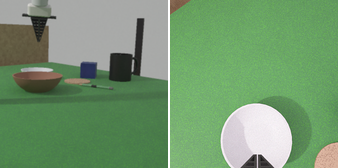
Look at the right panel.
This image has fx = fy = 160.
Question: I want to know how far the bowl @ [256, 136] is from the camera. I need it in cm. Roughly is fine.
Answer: 29 centimeters

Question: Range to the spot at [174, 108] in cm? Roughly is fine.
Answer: 32 centimeters

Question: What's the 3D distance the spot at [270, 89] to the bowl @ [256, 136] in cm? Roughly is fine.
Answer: 9 centimeters

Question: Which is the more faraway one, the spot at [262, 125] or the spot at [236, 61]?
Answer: the spot at [236, 61]

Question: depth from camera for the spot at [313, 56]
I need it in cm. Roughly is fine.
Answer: 33 centimeters

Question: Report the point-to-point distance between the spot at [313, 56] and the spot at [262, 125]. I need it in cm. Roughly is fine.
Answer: 17 centimeters

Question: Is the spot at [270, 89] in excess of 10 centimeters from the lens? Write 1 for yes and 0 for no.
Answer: 1

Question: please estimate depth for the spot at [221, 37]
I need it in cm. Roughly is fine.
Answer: 36 centimeters

